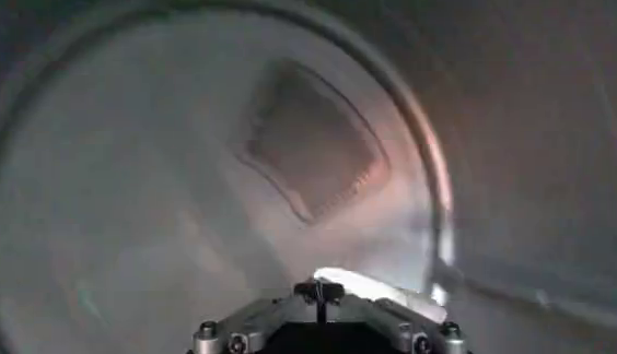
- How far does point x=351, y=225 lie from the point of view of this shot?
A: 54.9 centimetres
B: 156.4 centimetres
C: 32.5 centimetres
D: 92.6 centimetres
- A
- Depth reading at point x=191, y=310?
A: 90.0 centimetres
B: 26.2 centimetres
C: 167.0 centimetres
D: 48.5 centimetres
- D
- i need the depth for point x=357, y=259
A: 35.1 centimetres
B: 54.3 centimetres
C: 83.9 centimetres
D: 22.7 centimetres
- B
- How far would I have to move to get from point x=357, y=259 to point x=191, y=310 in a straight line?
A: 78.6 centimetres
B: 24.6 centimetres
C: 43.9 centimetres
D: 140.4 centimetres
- B
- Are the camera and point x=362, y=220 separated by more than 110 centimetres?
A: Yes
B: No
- B
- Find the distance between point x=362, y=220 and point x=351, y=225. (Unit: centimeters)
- 1.9 centimetres
